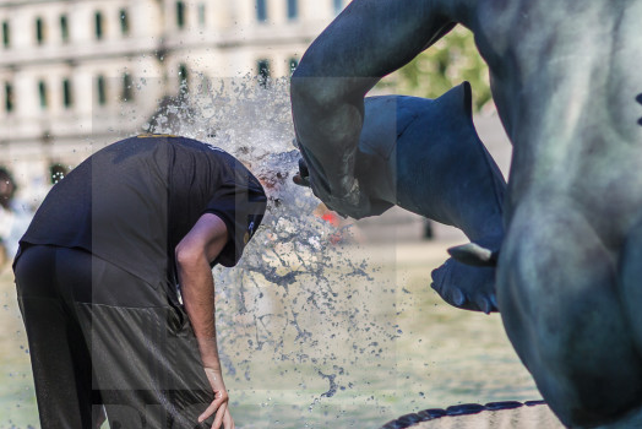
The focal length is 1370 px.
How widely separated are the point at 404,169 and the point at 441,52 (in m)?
44.0

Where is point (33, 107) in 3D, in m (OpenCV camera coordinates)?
(-15.43, -5.76, 72.99)

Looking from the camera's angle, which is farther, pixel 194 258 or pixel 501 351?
pixel 501 351

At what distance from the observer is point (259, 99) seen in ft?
20.9

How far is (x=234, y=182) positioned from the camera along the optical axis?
3464 millimetres

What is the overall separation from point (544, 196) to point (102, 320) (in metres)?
1.81

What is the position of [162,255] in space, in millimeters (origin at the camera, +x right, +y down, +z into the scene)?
(-403, 104, 3468)

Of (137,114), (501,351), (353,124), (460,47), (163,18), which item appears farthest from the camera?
(163,18)

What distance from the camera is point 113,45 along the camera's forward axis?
7018cm

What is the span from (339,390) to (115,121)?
6.28 feet

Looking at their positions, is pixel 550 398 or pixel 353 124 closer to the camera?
pixel 550 398

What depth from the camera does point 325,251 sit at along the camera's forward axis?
6.24 metres

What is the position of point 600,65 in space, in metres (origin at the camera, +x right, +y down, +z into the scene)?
(0.36, -0.19, 1.80)

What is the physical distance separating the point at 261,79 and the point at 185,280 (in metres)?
3.75

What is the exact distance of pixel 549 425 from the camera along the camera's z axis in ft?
8.03

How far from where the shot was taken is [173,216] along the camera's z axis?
138 inches

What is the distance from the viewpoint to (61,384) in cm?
348

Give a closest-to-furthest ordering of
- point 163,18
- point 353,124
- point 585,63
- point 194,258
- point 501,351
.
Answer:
point 585,63
point 353,124
point 194,258
point 501,351
point 163,18

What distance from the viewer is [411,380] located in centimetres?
721

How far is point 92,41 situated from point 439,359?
6547 cm

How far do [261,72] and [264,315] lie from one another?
2.15m

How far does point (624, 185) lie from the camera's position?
1.74 meters

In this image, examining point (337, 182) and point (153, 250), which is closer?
point (337, 182)
